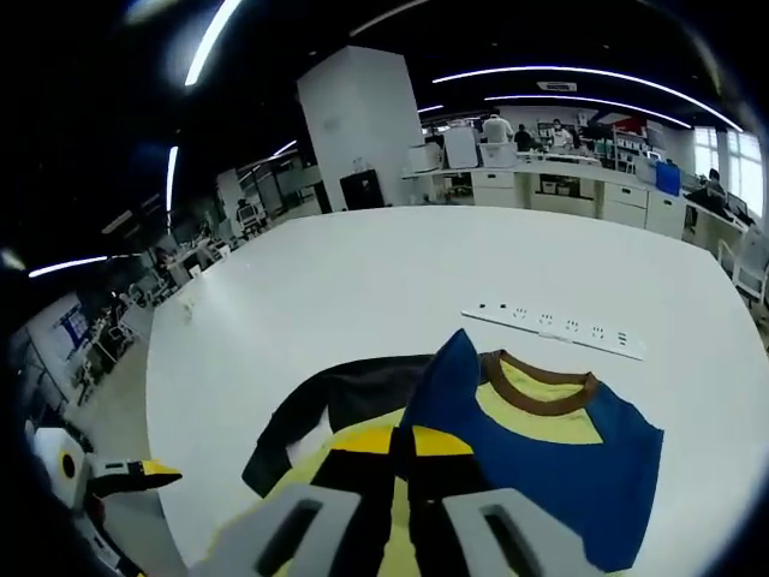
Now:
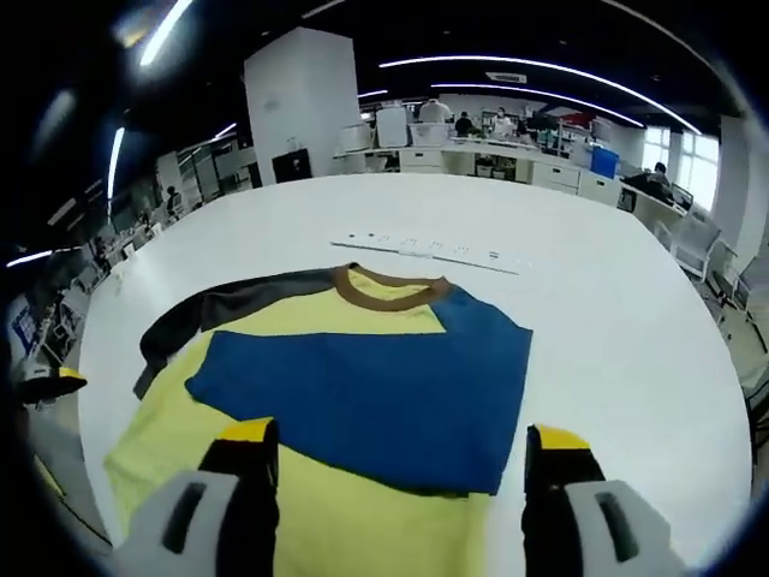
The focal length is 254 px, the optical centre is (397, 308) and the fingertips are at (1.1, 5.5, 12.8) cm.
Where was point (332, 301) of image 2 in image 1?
[489, 398]
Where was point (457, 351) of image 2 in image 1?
[610, 463]
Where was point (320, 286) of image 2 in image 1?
[472, 379]
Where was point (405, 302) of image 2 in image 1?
[563, 405]
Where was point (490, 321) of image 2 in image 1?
[632, 423]
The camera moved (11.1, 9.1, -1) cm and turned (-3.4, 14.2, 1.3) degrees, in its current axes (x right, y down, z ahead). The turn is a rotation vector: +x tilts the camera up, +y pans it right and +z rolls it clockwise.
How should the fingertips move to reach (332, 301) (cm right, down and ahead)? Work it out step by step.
In image 1: (489, 398)
Lens distortion: too large to triangulate
Estimated depth ≈ 27.6 cm
Right of the camera = (x - centre x) * depth / focal length = (332 - 397) * 27.6 / 254 = -7.1 cm
Down from the camera = (y - centre y) * depth / focal length = (301 - 308) * 27.6 / 254 = -0.8 cm
From the fingertips = (right, down, depth) - fingertips = (-7.1, -0.8, 27.6) - (1.1, 5.5, 12.8) = (-8.2, -6.3, 14.8) cm
Between the fingers? no
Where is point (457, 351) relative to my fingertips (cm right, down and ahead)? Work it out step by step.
In image 1: (610, 463)
Lens distortion: too large to triangulate
Estimated depth ≈ 20.6 cm
Right of the camera ≈ 5.0 cm
Down from the camera ≈ 3.6 cm
From the fingertips = (right, down, depth) - fingertips = (5.0, 3.6, 20.6) - (1.1, 5.5, 12.8) = (3.9, -1.9, 7.8) cm
Between the fingers? no
